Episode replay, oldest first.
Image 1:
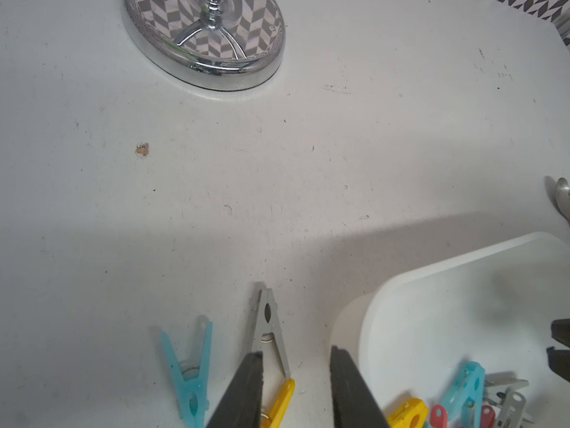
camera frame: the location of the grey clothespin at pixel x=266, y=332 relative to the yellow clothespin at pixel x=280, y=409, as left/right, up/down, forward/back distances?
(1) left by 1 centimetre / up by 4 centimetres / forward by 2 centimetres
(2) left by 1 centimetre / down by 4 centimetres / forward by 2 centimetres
(1)
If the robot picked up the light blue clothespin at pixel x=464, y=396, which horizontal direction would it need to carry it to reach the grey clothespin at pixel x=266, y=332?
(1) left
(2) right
(1)
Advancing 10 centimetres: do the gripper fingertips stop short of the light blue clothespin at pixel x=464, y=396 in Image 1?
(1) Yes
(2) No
(2)
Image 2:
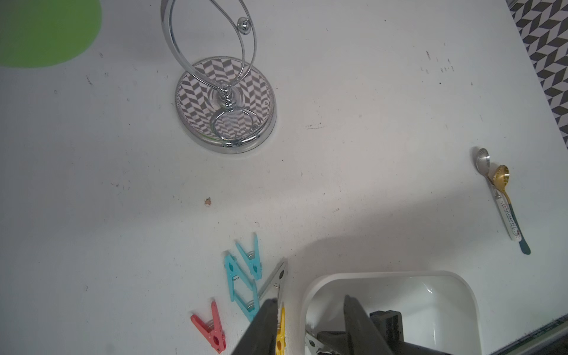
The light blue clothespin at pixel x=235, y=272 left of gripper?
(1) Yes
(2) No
(1)
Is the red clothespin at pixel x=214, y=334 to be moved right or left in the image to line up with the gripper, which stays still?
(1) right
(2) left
(1)
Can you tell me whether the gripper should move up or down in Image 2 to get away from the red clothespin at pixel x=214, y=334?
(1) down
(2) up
(2)
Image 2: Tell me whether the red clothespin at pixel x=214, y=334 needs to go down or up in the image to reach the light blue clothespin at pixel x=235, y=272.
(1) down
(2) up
(2)
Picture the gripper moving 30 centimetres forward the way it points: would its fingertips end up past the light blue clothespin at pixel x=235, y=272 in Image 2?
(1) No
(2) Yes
(2)
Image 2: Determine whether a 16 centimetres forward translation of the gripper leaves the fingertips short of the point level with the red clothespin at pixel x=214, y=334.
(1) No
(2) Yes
(1)
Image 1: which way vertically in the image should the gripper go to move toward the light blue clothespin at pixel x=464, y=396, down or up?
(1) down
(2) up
(1)
